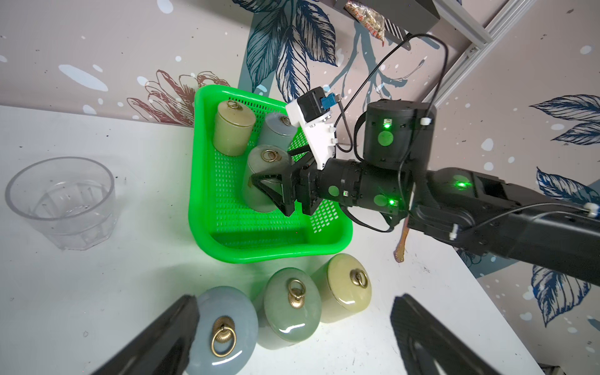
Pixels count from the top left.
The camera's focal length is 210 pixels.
Determine whether the cream glazed cylindrical canister near (342,282) is positioned to the right of the gripper in the frame.
Yes.
Along the gripper's pointing direction, how far is the fingertip plane from the blue-grey glazed cylindrical canister near (223,344)? Round it. Don't use digits.
Five centimetres.
Alignment to the blue-grey glazed cylindrical canister near (223,344), two components please: lateral and vertical. Round it. Don't use digits.
Seven centimetres left, thirteen centimetres down.
From the tips of the fingers, how far forward along the approach axis is the bright green perforated plastic basket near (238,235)? Round it. Don't use digits.
Twenty-three centimetres.
I need the distance between the fingertips and the sage-green glazed cylindrical canister near (288,301). Round it. Don't use digits.
Eighteen centimetres.
How far do I need to slide sideways to line up with the bright green perforated plastic basket? Round it. Don't use digits.
Ten centimetres left.
Looking at this photo, what's the depth of the cream glazed cylindrical canister near (342,282)? Round it. Don't use digits.
Thirty centimetres.
